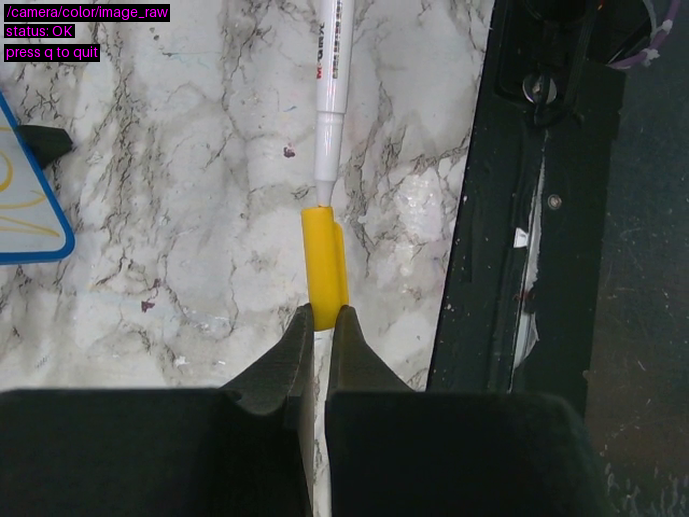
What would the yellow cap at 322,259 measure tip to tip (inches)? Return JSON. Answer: {"value_in": 1.6}
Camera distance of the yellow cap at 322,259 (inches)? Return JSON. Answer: {"value_in": 5.5}
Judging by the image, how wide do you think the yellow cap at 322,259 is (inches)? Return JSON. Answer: {"value_in": 0.5}
